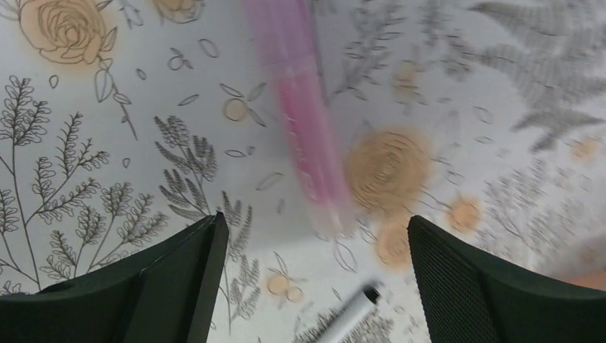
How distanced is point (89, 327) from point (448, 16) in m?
0.17

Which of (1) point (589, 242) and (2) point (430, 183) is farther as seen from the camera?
(1) point (589, 242)

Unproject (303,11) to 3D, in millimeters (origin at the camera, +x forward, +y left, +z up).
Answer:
(143, 0, 64)

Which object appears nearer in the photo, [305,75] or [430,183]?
[305,75]

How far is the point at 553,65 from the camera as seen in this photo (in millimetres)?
174

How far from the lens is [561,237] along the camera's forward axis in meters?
0.21

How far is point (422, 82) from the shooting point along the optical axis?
16.3 centimetres

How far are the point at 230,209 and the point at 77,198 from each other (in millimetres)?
61

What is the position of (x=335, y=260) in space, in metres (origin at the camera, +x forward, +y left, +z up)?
(0.182, -0.017, -0.046)

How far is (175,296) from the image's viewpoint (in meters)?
0.10

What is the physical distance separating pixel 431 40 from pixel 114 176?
5.83 inches

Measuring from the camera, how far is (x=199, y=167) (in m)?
0.15

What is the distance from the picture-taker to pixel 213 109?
5.84 inches

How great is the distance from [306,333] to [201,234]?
0.346 feet

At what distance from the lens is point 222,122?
150 millimetres

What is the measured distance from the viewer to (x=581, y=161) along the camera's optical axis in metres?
0.20

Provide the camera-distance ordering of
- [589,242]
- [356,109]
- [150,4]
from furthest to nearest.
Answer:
[589,242] > [356,109] > [150,4]

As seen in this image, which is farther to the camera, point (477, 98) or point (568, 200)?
point (568, 200)

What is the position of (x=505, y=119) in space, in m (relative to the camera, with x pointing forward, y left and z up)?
(0.178, -0.104, 0.027)

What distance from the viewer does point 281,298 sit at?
0.599ft

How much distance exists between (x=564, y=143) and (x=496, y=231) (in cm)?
6.1

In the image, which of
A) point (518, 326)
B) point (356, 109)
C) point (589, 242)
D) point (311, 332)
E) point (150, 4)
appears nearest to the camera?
point (518, 326)

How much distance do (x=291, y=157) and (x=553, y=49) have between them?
14.2 cm
